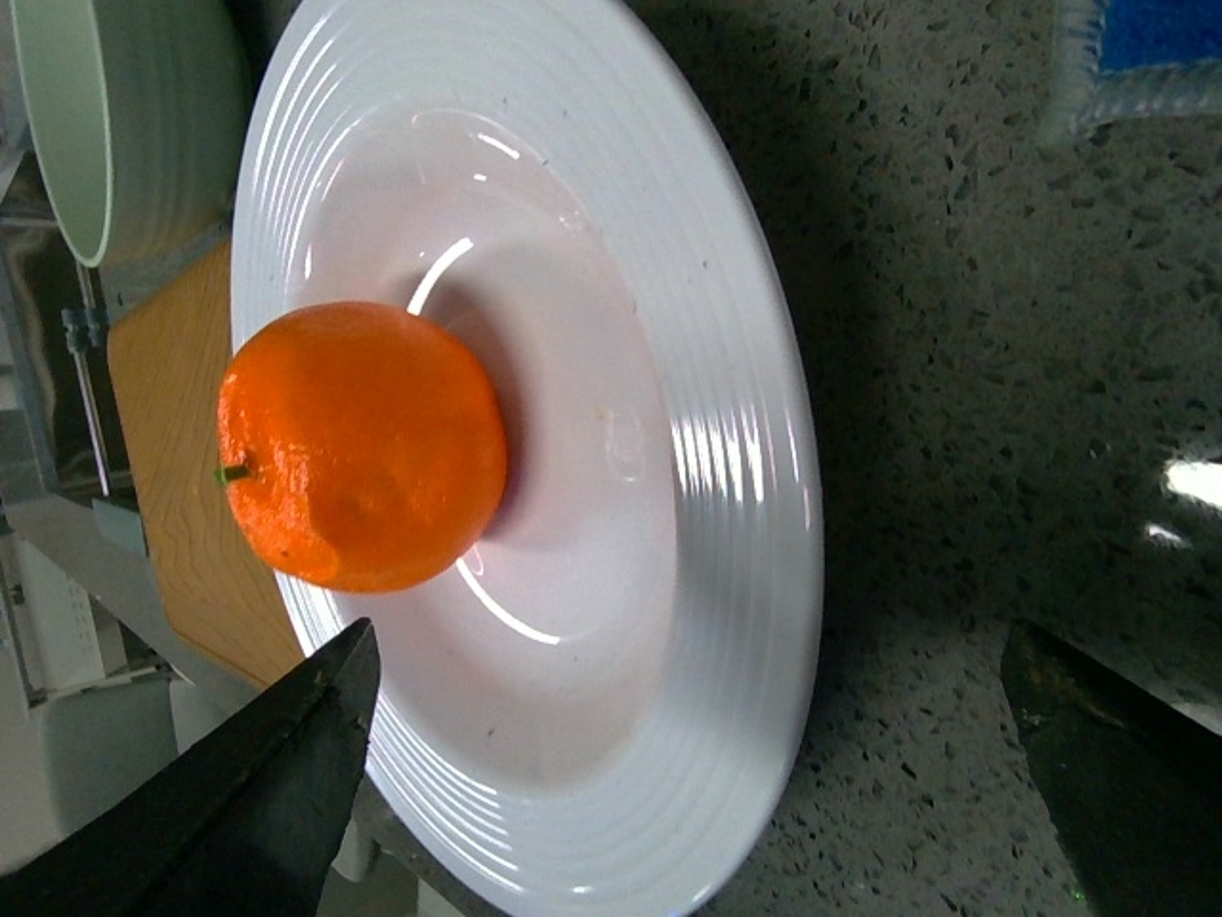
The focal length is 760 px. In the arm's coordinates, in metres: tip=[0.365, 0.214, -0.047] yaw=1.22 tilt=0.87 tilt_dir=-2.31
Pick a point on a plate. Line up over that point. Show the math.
Plate: pixel (503, 167)
Spot straight below the gripper: (759, 601)
Error right in the image ≈ -0.080 m
Error up in the image ≈ 0.070 m
Image right, in the arm's axes = (cos(yaw), sin(yaw)) = (cos(1.22), sin(1.22)) = (0.344, 0.939)
Image up, in the arm's axes = (-sin(yaw), cos(yaw)) = (-0.939, 0.344)
Move = error right · image right + error up · image up = -0.080 · (0.344, 0.939) + 0.070 · (-0.939, 0.344) = (-0.093, -0.051) m
New position = tip + move = (0.365, 0.214) + (-0.093, -0.051) = (0.272, 0.163) m
Distance to move = √((-0.093)² + (-0.051)²) = 0.106 m
Lined up before the move (within 0.02 m)? 0.106 ≥ 0.02, so no
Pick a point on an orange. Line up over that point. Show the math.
Orange: pixel (358, 419)
Spot straight below the gripper: (759, 601)
Error right in the image ≈ -0.094 m
Error up in the image ≈ 0.017 m
Image right, in the arm's axes = (cos(yaw), sin(yaw)) = (cos(1.22), sin(1.22)) = (0.344, 0.939)
Image up, in the arm's axes = (-sin(yaw), cos(yaw)) = (-0.939, 0.344)
Move = error right · image right + error up · image up = -0.094 · (0.344, 0.939) + 0.017 · (-0.939, 0.344) = (-0.048, -0.082) m
New position = tip + move = (0.365, 0.214) + (-0.048, -0.082) = (0.317, 0.132) m
Distance to move = √((-0.048)² + (-0.082)²) = 0.095 m
Lined up before the move (within 0.02 m)? 0.095 ≥ 0.02, so no
